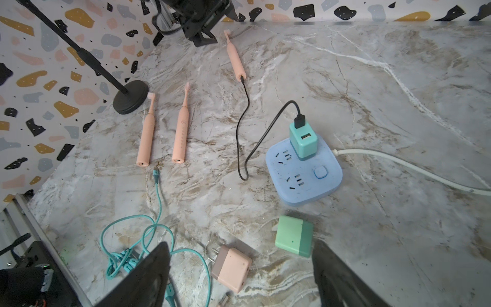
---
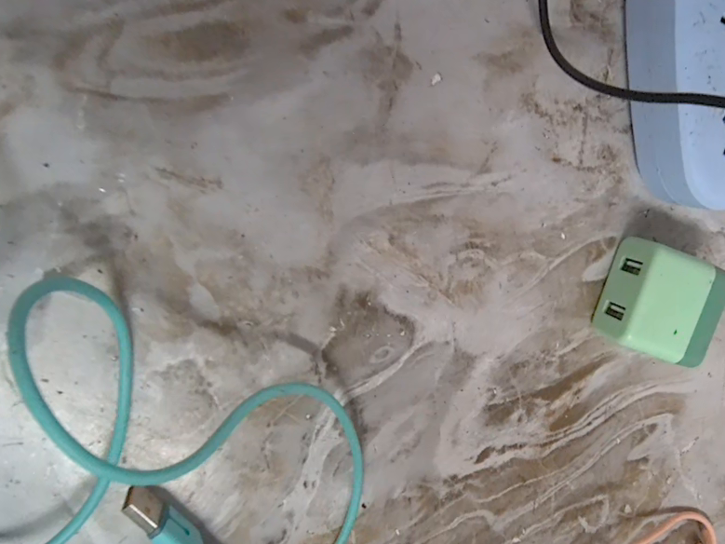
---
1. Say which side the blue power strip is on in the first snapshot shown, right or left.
right
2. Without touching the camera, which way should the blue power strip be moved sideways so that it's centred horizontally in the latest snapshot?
left
